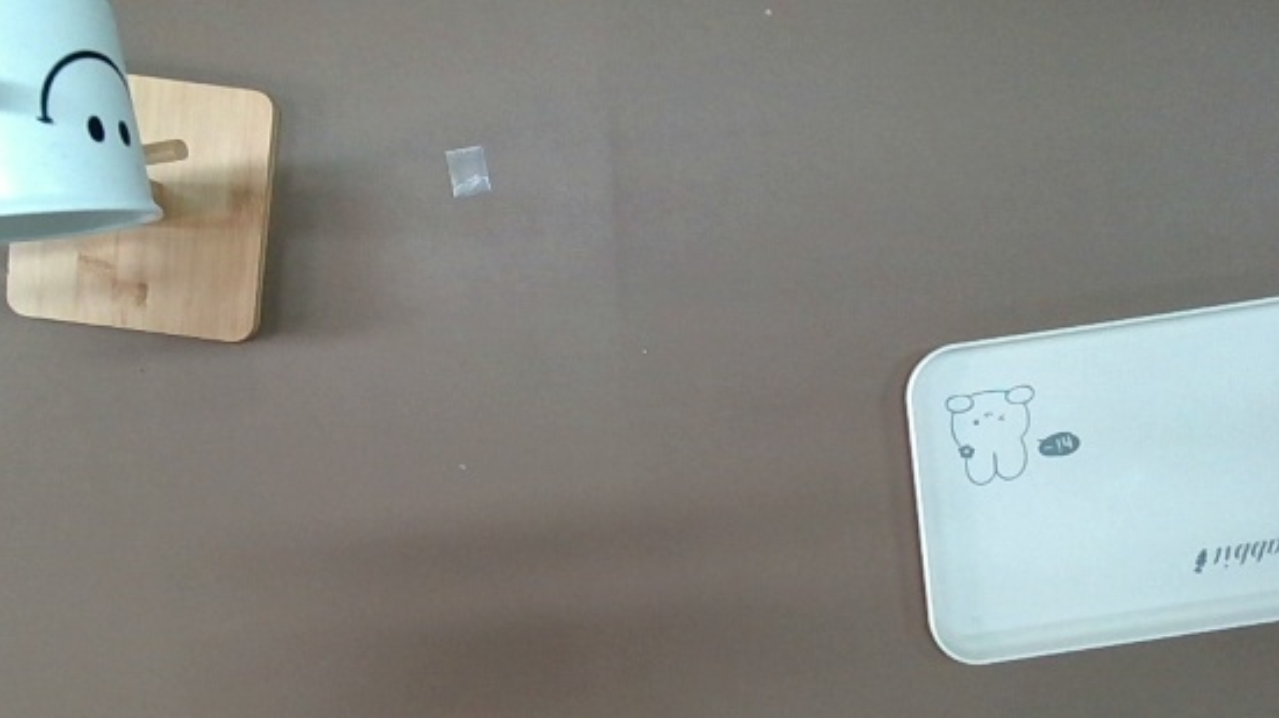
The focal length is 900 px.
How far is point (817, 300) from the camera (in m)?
0.588
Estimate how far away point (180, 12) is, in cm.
56.7
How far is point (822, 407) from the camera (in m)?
0.594
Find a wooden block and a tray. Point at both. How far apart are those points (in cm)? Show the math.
Wooden block: pixel (180, 275), depth: about 57.2 cm
Tray: pixel (1105, 468), depth: about 59.7 cm
Offset across the image: about 61.9 cm
Depth offset = 59.7 - 57.2 = 2.5 cm
Distance = sqrt(offset across the image^2 + depth offset^2) = sqrt(61.9^2 + 2.5^2) = 62.0 cm
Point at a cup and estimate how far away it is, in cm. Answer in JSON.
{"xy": [1, 128], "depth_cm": 29.9}
